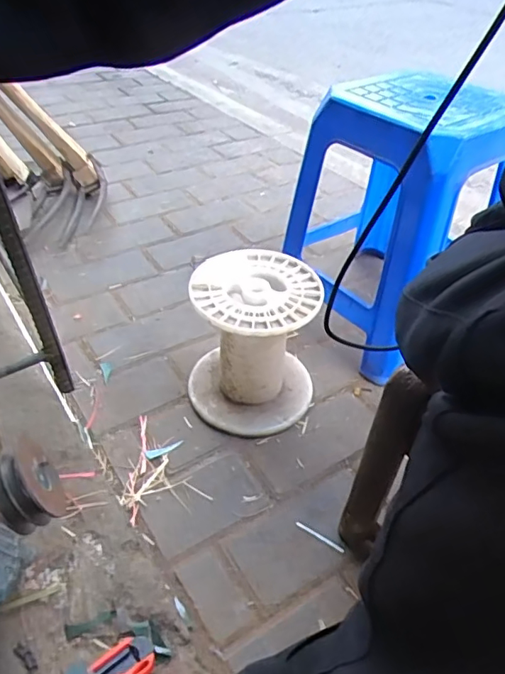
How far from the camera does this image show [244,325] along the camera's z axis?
28.73 inches

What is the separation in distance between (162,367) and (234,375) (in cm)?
20.1

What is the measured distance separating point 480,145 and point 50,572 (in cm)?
77.4

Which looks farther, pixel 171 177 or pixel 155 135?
pixel 155 135

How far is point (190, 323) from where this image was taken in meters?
1.080

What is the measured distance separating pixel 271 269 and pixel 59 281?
2.002 feet

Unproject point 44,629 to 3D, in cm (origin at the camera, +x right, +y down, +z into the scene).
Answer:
(-19.3, 27.2, 47.7)

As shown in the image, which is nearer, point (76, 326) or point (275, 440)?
point (275, 440)

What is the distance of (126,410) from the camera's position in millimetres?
903

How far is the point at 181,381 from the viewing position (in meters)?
0.954

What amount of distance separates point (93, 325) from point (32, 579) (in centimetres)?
64.3

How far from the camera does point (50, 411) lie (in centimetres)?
65.6

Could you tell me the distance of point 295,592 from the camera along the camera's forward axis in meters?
0.677

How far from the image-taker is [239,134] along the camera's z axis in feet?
6.689

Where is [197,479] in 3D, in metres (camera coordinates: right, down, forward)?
(-0.085, 0.220, 0.797)

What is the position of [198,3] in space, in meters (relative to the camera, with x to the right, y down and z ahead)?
(-0.019, -0.117, 0.181)

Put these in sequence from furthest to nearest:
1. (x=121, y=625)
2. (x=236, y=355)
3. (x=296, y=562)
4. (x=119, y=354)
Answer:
(x=119, y=354) → (x=236, y=355) → (x=296, y=562) → (x=121, y=625)

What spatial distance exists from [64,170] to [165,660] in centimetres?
138.1

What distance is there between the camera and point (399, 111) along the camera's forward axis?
77.9 centimetres

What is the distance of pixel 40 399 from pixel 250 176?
3.946ft

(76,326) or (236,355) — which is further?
(76,326)

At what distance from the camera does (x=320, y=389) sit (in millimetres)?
961

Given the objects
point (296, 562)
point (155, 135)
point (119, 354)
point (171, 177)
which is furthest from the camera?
point (155, 135)
